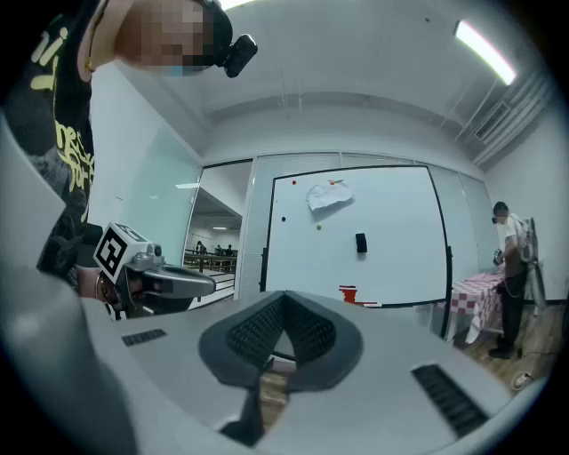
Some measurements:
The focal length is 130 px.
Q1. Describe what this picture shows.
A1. A fisheye view from a gripper shows a room with a whiteboard, a person close by on the left holding a device with a black-and-white marker, and another person standing by a checkered-cloth table on the right.

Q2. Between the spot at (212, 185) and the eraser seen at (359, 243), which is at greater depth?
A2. the spot at (212, 185)

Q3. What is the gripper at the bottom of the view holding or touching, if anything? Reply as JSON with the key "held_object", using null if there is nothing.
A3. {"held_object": null}

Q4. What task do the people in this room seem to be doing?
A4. Operating or demonstrating with hand-held grippers

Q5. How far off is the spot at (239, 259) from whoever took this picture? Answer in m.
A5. about 1.31m

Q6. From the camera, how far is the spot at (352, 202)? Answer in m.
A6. about 0.80m

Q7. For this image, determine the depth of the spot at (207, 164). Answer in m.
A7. about 1.88m

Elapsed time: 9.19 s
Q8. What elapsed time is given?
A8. The elapsed time is 9.19 s.

